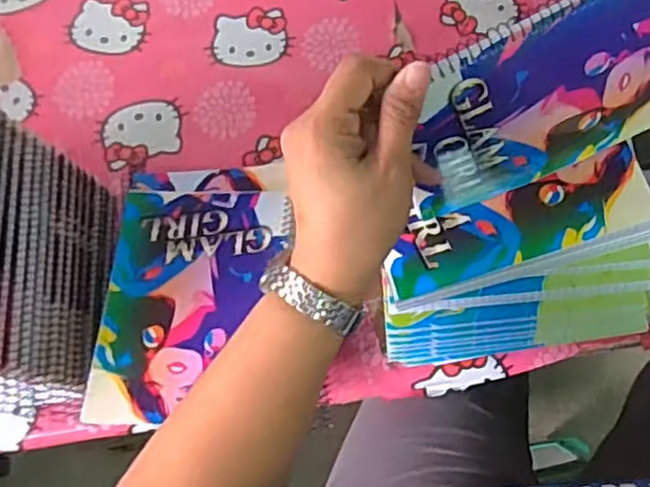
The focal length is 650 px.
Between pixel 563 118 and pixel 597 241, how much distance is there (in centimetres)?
9.4

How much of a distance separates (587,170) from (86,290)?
0.436 metres

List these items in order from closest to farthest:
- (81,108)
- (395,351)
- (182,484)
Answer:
(182,484) < (395,351) < (81,108)

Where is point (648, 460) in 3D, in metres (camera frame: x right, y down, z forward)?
(0.330, 0.222, 0.613)

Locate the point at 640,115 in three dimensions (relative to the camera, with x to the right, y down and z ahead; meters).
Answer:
(0.228, -0.093, 0.431)

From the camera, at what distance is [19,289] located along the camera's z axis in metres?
0.533

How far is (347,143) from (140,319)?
31.6 cm

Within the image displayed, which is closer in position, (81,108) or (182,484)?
(182,484)

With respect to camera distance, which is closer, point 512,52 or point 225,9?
point 512,52

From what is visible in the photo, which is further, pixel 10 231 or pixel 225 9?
pixel 225 9

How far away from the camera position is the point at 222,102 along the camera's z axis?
700 millimetres

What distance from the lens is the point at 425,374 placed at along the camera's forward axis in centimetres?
57.0

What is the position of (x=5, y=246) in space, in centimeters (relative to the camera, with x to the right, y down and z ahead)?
(-22.2, 0.1, 52.4)

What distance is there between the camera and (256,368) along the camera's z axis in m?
0.345

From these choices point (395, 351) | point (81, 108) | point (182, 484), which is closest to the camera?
point (182, 484)

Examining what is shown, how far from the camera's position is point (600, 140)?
440mm

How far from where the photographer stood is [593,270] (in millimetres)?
454

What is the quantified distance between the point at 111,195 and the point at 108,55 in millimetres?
169

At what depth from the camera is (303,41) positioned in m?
0.708

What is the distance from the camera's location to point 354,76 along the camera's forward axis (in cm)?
32.4

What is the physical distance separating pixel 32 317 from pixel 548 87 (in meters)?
0.415

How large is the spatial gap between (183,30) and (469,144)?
0.449 m

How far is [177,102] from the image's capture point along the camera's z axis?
709 mm
